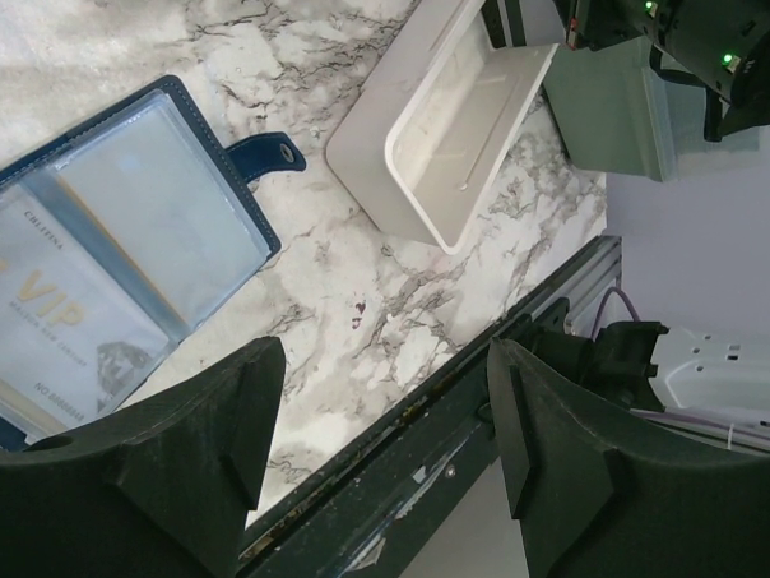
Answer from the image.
Quick one, camera's view: which side of the golden-tan credit card at (52, 326) is farther from the gripper, right or left? Left
Would a rule saying the gripper must be to the right of the golden-tan credit card at (52, 326), in the camera's view, be satisfied? Yes
